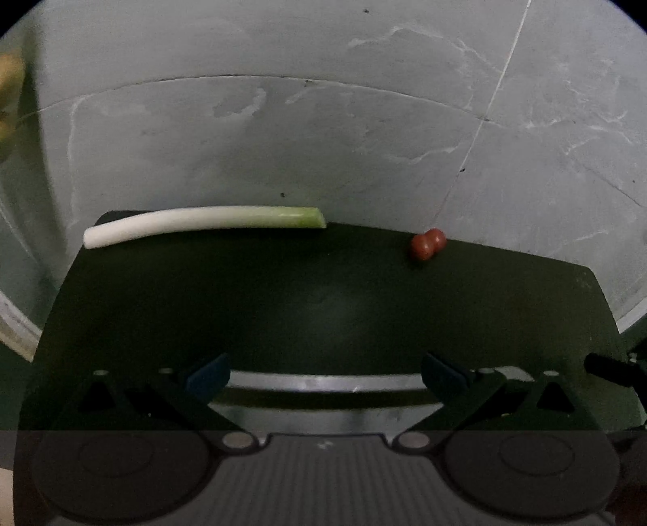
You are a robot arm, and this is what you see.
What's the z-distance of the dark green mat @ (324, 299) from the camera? 8.8 inches
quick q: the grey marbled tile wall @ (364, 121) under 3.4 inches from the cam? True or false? false
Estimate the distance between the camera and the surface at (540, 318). 9.4 inches
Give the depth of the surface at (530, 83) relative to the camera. 6.3 inches
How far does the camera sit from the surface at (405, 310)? 8.9 inches
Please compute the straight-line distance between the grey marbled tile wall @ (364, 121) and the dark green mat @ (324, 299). 5.5 inches
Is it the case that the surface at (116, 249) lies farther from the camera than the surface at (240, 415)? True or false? true
